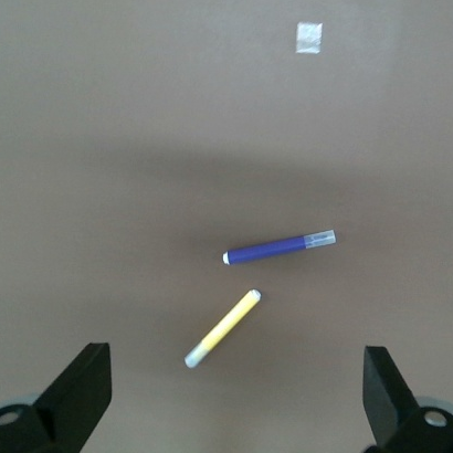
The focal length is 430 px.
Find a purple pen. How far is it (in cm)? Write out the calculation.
Position in the image: (253, 253)
Opposite edges: (224, 259), (334, 236)
Size in the image = √((334 - 224)² + (259 - 236)²) = 112 px
Physical size ≈ 13.2 cm
Distance = focal length × physical size / size in the image = 430 × 13.2 / 112 = 50.7 cm
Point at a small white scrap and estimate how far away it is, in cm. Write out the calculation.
Position in the image: (309, 32)
Opposite edges: (307, 53), (310, 22)
Size in the image = √((310 - 307)² + (53 - 22)²) = 31 px
Physical size ≈ 3.1 cm
Distance = focal length × physical size / size in the image = 430 × 3.1 / 31 = 43.0 cm
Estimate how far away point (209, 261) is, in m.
0.512
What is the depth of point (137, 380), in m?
0.554
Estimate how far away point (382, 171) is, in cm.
48.3
